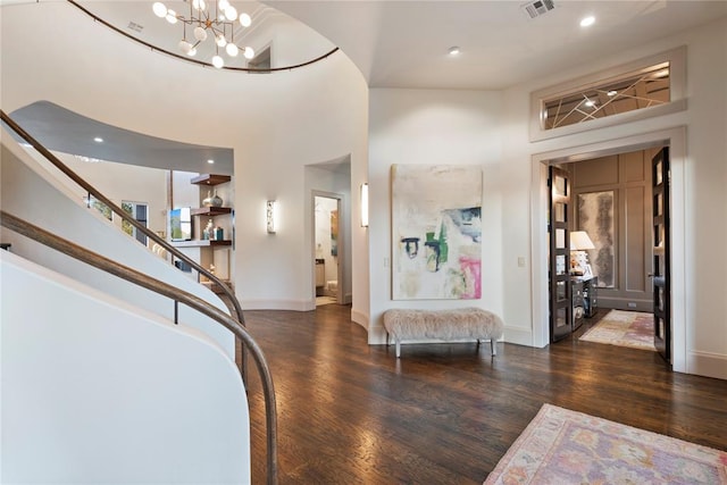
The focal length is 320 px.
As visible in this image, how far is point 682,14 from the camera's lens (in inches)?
116

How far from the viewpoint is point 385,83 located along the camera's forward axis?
4.17 meters

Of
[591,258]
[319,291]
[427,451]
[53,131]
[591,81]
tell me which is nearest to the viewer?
[427,451]

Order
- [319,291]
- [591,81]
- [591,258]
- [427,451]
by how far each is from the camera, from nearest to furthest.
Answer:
[427,451], [591,81], [591,258], [319,291]

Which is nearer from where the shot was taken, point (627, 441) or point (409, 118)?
point (627, 441)

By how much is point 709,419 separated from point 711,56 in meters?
3.28

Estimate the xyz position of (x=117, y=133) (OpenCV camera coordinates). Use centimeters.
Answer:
(-427, -189, 555)

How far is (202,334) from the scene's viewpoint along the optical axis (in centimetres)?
139

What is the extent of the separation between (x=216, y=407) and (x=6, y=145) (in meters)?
2.24

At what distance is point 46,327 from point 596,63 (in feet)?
16.8

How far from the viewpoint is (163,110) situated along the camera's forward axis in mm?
5777

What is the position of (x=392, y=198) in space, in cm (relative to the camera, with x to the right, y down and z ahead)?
(38, -59, 425)

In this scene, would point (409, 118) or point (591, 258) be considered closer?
point (409, 118)

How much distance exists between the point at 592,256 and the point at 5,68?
33.6 ft

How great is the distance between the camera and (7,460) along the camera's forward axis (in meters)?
1.10

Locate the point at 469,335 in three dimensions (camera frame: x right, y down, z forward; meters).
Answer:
(1.25, 1.09, 3.75)

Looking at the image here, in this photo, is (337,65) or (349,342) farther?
(337,65)

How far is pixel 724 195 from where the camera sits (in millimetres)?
3029

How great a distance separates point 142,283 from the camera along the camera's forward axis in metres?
1.20

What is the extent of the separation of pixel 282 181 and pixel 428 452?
558 cm

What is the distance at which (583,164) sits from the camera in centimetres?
695

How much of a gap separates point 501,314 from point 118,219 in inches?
487

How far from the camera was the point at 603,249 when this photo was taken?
666 cm
